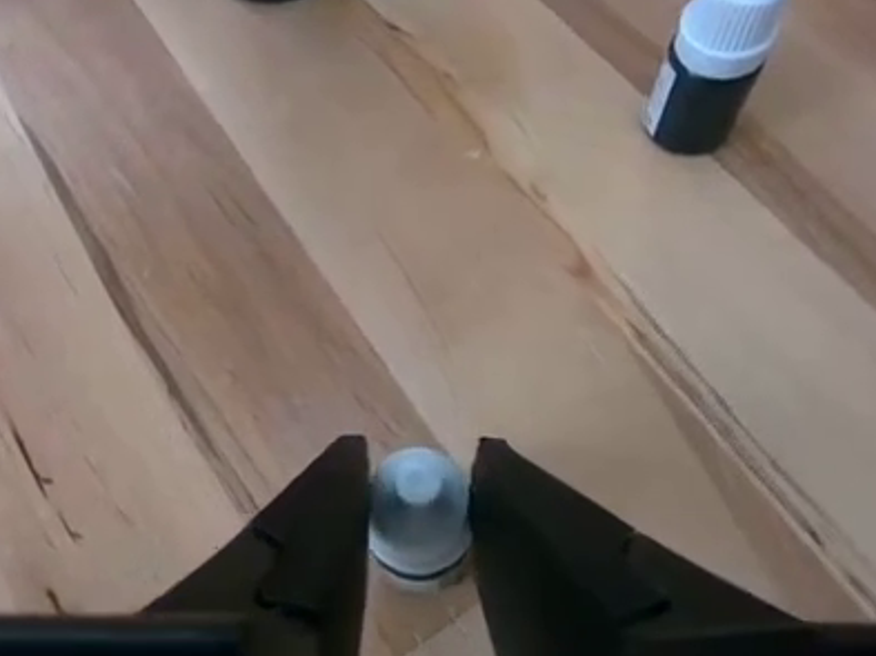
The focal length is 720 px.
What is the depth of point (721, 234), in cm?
15.7
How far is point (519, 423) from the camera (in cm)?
14.5
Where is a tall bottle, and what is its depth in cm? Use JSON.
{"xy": [723, 43], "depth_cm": 13.6}
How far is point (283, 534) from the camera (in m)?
0.073
